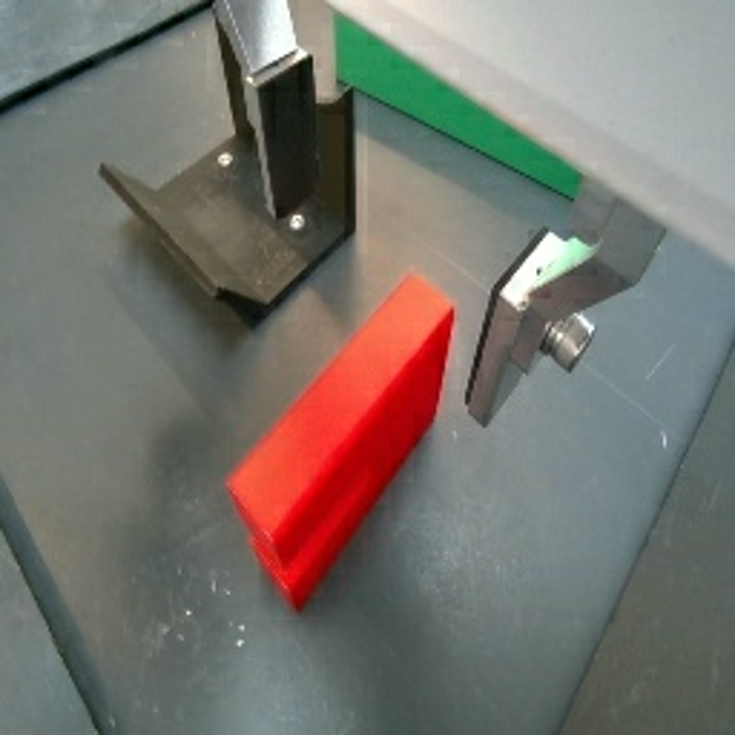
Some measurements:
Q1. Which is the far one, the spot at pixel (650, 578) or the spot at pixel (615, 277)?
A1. the spot at pixel (650, 578)

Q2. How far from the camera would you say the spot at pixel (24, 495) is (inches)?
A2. 8.5 in

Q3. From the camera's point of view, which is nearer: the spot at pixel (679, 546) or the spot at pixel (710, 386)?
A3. the spot at pixel (679, 546)

